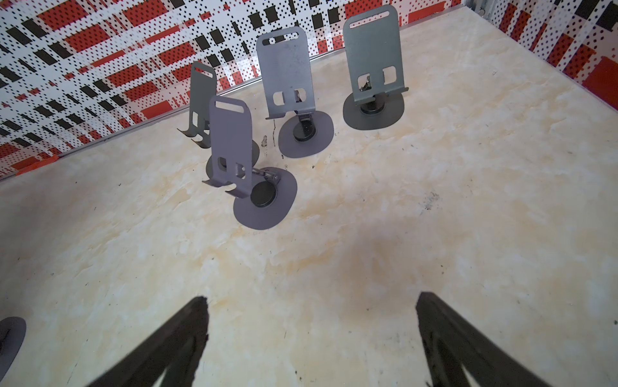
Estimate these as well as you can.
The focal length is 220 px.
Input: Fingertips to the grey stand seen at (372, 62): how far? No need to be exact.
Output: The grey stand seen at (372, 62) sits 24 cm from the gripper's fingertips.
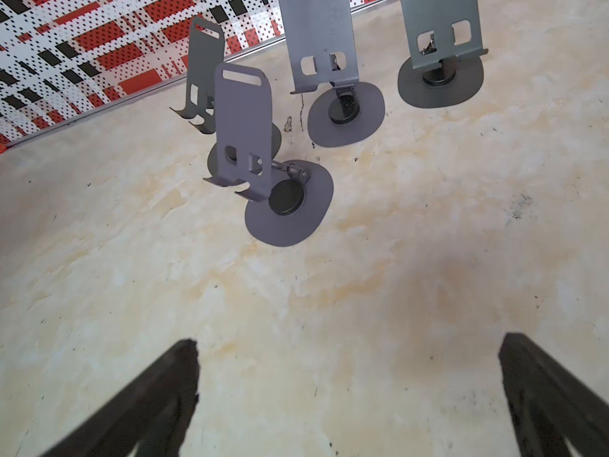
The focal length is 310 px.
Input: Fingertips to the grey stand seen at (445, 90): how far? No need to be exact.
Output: The grey stand seen at (445, 90) sits 26 cm from the gripper's fingertips.
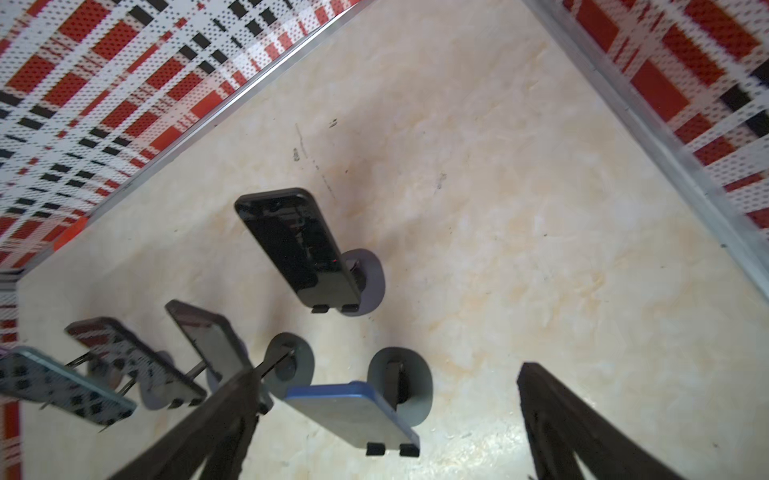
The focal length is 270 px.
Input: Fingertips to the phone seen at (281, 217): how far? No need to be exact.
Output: The phone seen at (281, 217) sits 17 cm from the gripper's fingertips.
